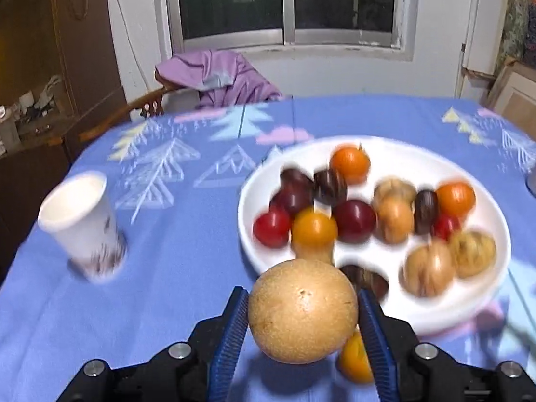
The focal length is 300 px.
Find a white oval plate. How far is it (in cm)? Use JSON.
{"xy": [447, 316], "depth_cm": 17.1}
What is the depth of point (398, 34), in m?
1.21
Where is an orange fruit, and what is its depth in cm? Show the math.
Position in the image: (350, 159)
Endpoints: (337, 148), (366, 177)
Span in pixels = √((366 - 337)² + (177 - 148)²) = 41 px
Actual span ≈ 4.4 cm
Depth = focal length · actual span / span in pixels = 300 · 4.4 / 41 = 32.2 cm
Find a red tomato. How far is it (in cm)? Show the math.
Position in the image: (273, 224)
Endpoints: (260, 242), (288, 214)
Span in pixels = √((288 - 260)² + (242 - 214)²) = 40 px
Actual span ≈ 3.2 cm
Depth = focal length · actual span / span in pixels = 300 · 3.2 / 40 = 24.0 cm
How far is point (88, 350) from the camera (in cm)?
17.9
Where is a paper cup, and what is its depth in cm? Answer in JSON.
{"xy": [83, 220], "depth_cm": 18.8}
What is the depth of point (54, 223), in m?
0.18
